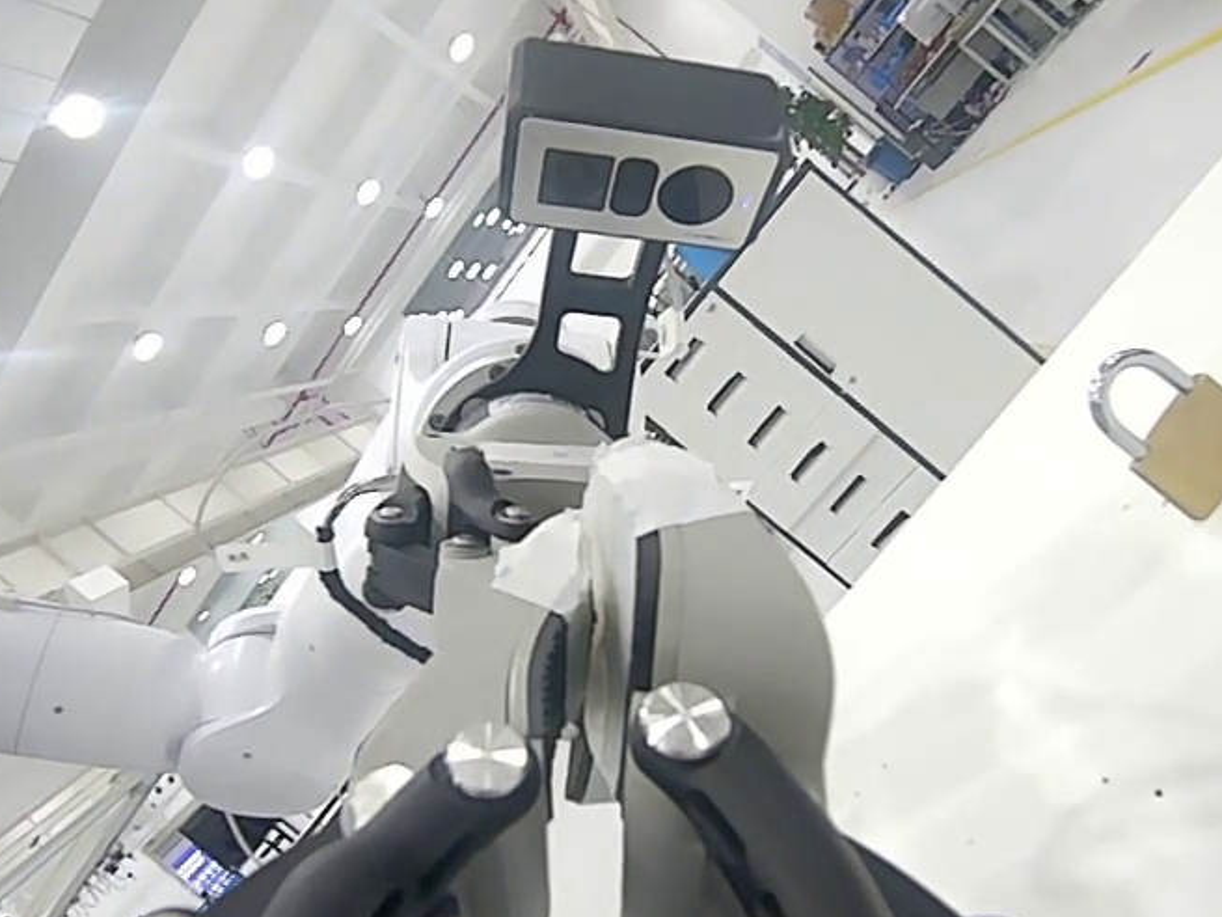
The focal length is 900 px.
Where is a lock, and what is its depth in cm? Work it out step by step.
Pixel: (1181, 437)
Opposite edges: (1131, 468), (1208, 374)
Size in pixels = √((1208 - 1131)² + (468 - 374)²) = 122 px
Real size ≈ 4.4 cm
Distance = focal length · real size / size in pixels = 900 · 4.4 / 122 = 32.5 cm
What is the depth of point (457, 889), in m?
0.078
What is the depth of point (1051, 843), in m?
0.285
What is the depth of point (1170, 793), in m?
0.254
